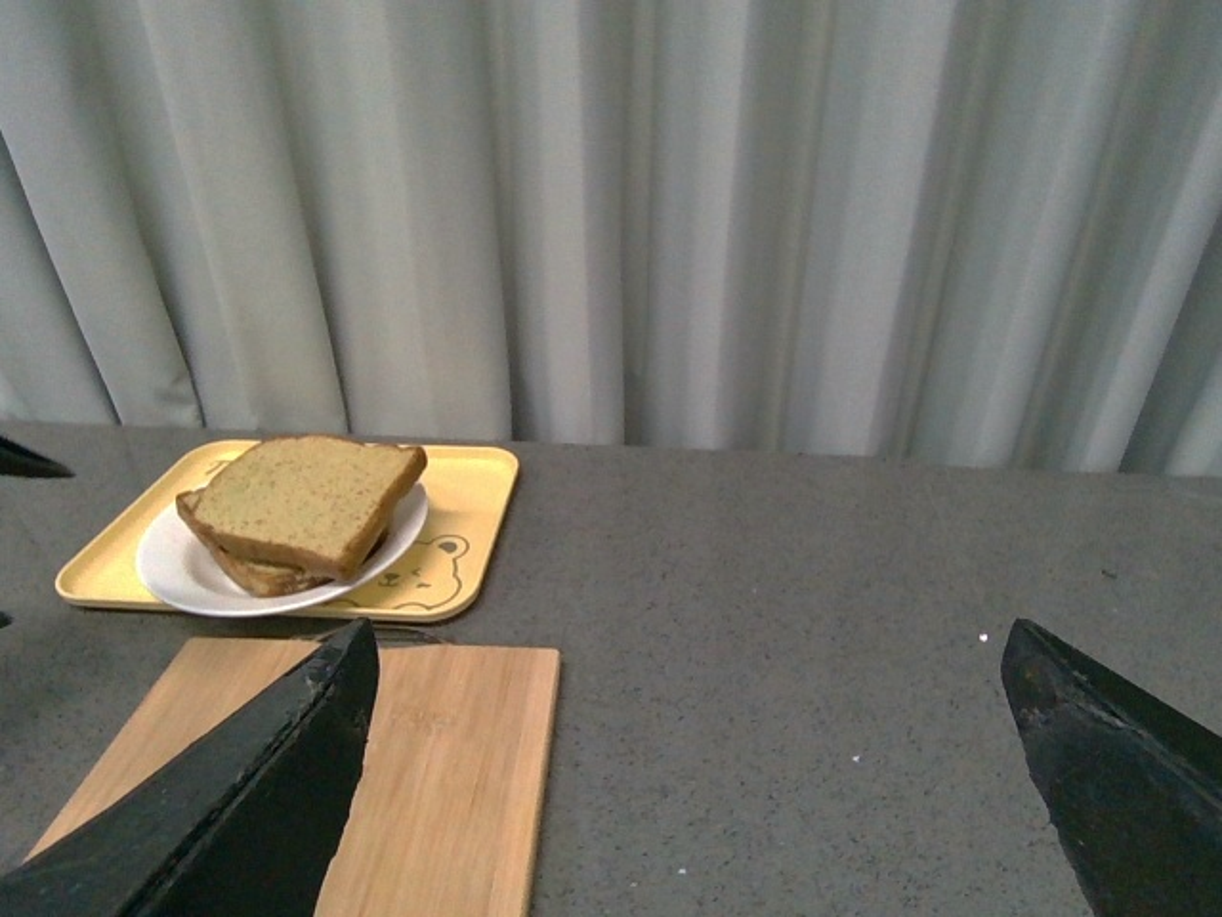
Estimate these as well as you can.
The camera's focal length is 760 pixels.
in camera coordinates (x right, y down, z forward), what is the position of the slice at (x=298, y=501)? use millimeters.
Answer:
(-212, 23, 515)
